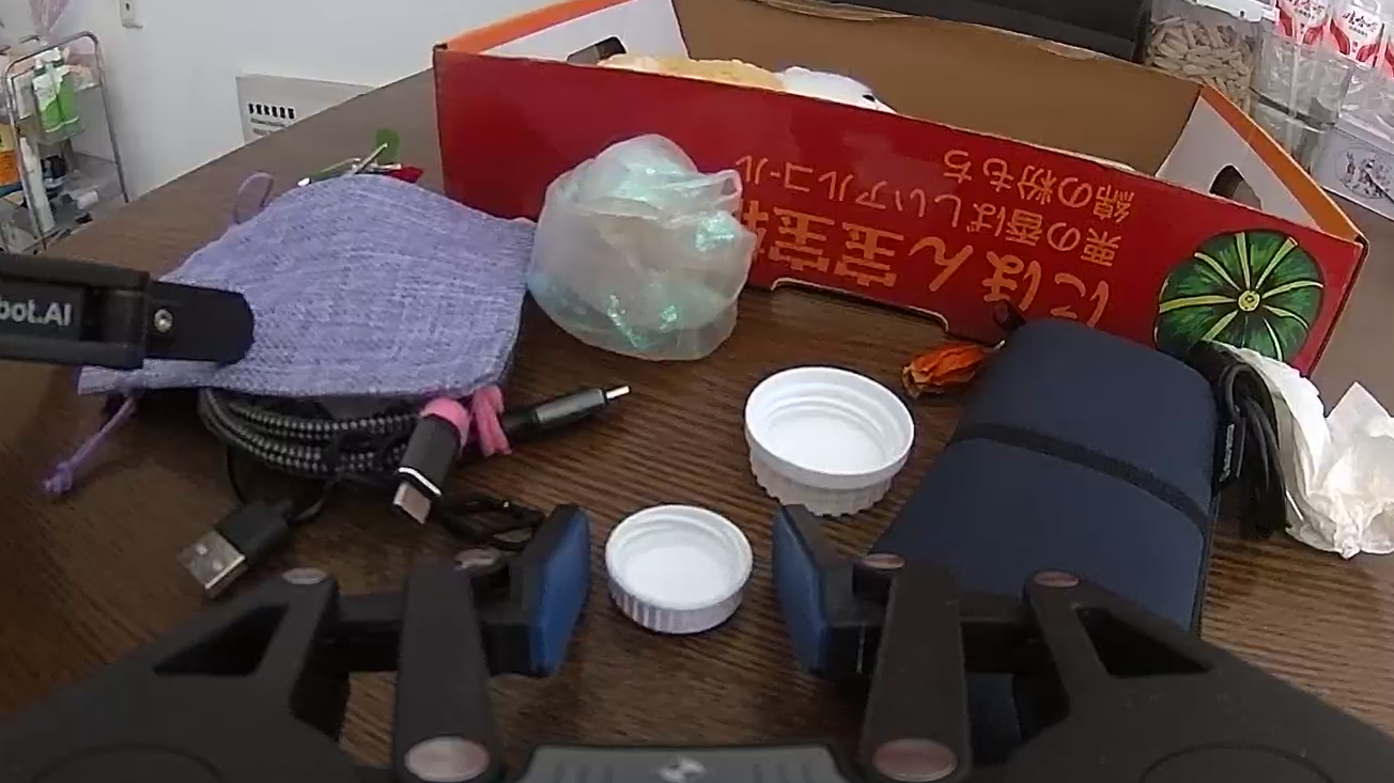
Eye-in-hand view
(1) How do I get the red cardboard box seen at (1036, 177) to the location of the small white cap seen at (680, 567)? Answer in camera directions: left/right, up/down, forward/back. Report lengths in centimeters.
Solution: Left: 10.4 centimetres, down: 9.3 centimetres and back: 5.8 centimetres.
(2) With the gripper camera view in mind, would the small white cap seen at (680, 567) be narrower than 1.4 centimetres? Yes or no?
Solution: No.
